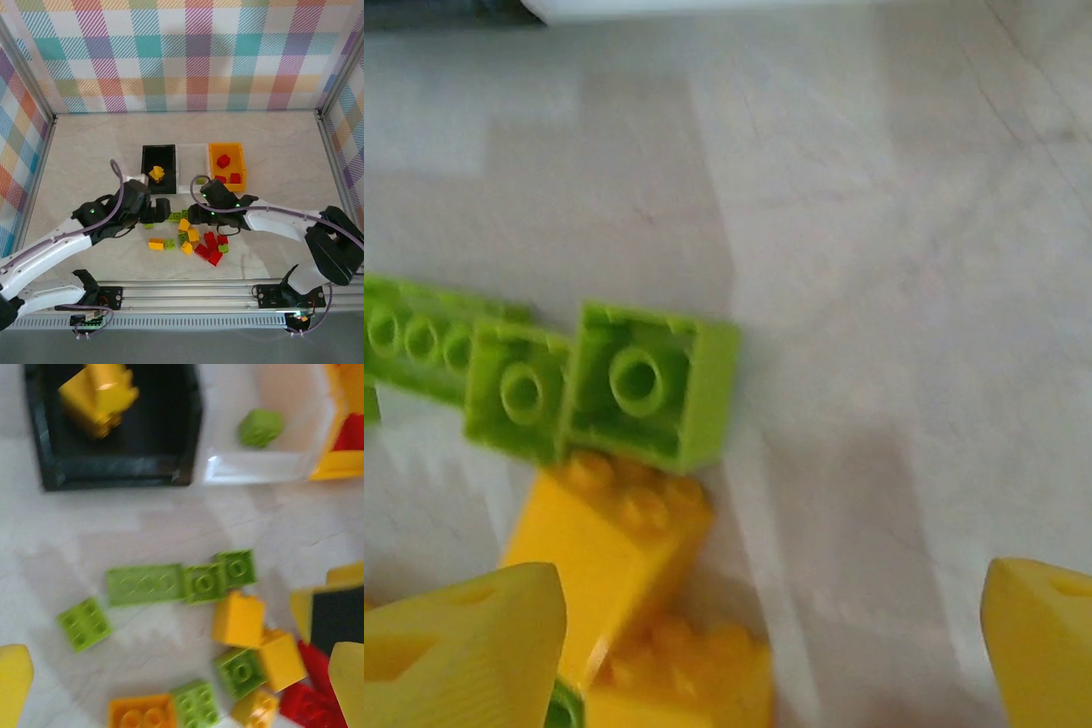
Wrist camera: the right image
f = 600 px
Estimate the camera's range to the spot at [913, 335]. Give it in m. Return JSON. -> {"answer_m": 0.128}
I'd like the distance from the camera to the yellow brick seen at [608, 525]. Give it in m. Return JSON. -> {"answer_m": 0.126}
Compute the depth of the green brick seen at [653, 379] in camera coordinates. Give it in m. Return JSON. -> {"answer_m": 0.136}
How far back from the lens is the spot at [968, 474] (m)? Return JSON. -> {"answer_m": 0.124}
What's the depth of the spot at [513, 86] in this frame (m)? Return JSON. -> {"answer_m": 0.174}
